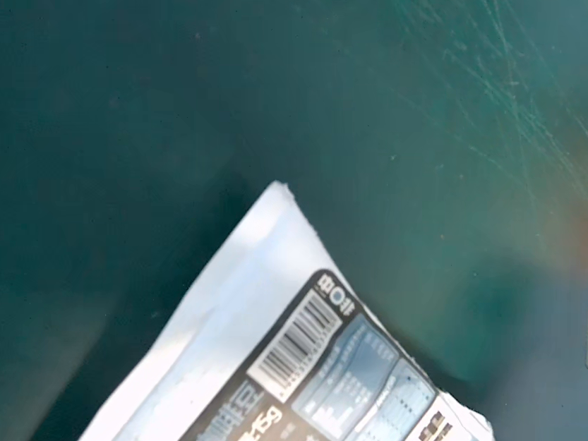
- Ranking the point at (48, 257) and the point at (491, 37) by distance from the camera, which comes out farther?
= point at (491, 37)
- Need to know how much deeper the point at (527, 420) is than the point at (169, 313). [centimeters] Round it. Number only.
= 9
- camera to the point at (75, 207) distance pls
[centimeters] Round it. Number only.
= 8
- closer one? the point at (325, 382) / the point at (8, 387)
= point at (8, 387)
- The point at (75, 207) from the point at (325, 382), distance, in centimeters? Round it. Number only.
= 6
